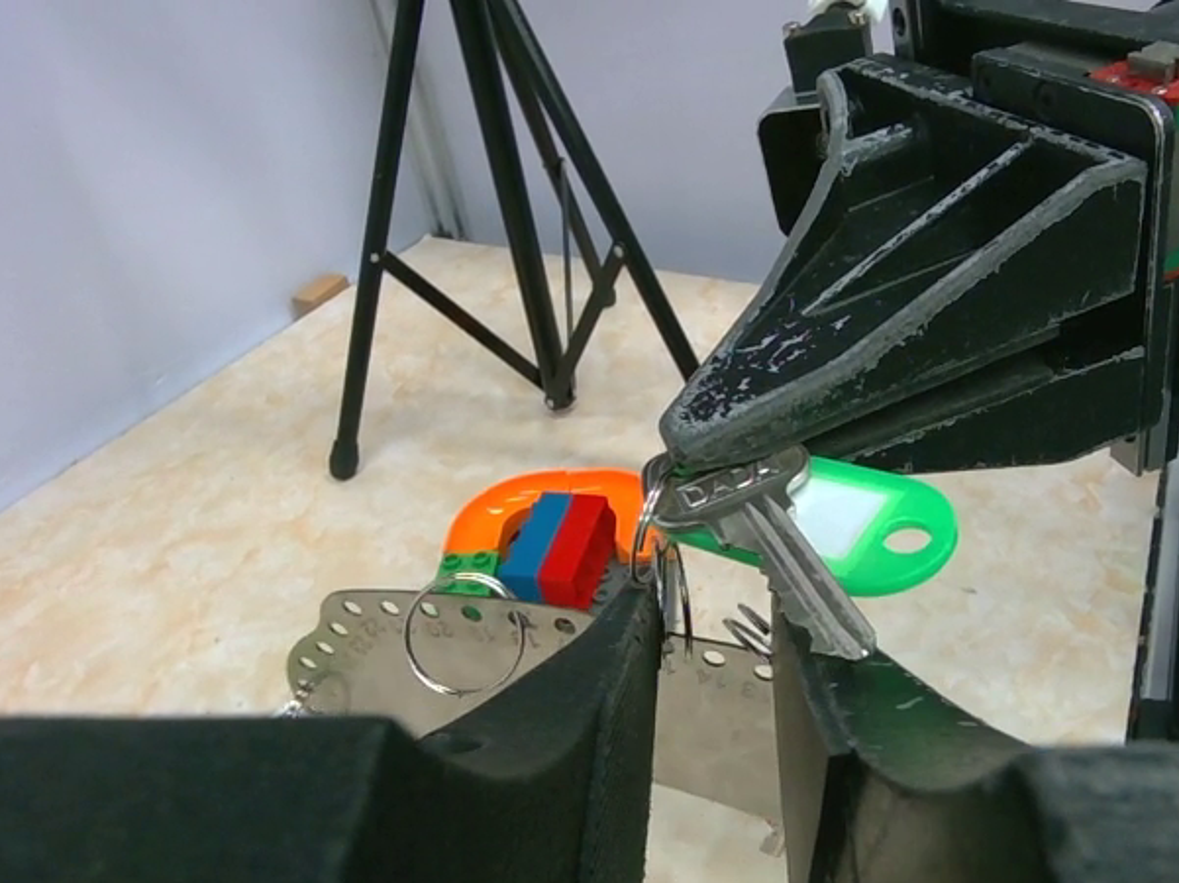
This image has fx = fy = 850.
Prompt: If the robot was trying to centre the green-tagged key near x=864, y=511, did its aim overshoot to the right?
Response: no

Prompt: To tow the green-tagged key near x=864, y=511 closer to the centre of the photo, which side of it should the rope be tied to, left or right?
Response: left

